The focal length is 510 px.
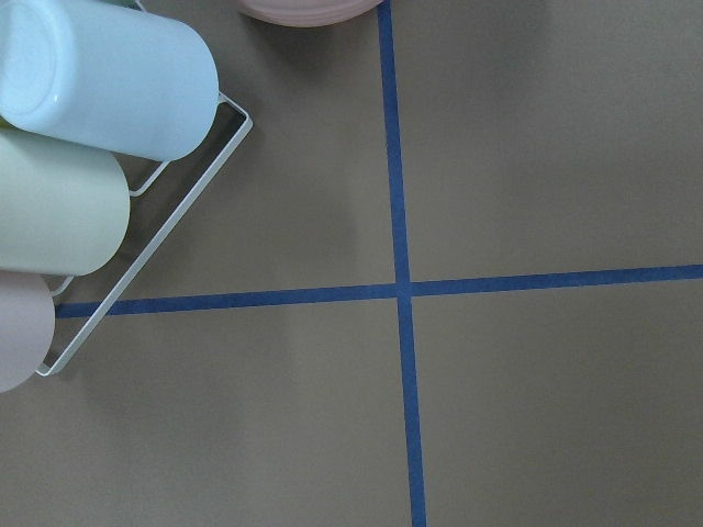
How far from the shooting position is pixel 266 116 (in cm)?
36.4

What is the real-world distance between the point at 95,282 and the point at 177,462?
13.8 cm

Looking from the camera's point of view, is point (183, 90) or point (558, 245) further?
point (558, 245)

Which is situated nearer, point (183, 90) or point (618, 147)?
point (183, 90)

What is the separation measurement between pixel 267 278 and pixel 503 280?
0.539 ft

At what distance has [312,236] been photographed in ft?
1.18

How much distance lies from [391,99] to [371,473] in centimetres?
26.1

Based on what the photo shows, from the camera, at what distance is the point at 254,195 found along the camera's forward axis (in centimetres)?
36.1

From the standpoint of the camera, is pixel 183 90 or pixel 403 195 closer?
pixel 183 90

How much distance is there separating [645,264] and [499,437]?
0.16 m

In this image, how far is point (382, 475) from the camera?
0.35 metres

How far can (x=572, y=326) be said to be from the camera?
352 mm

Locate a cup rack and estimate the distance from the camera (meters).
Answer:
[178,219], 0.358 meters

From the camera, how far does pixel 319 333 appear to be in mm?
355

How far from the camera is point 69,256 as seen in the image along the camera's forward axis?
25.2cm

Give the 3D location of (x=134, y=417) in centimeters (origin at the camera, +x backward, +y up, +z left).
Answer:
(-35.4, -10.5, 15.1)

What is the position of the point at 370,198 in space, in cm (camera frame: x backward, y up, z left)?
(-35.9, 4.8, -1.3)

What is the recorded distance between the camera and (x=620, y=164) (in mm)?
358
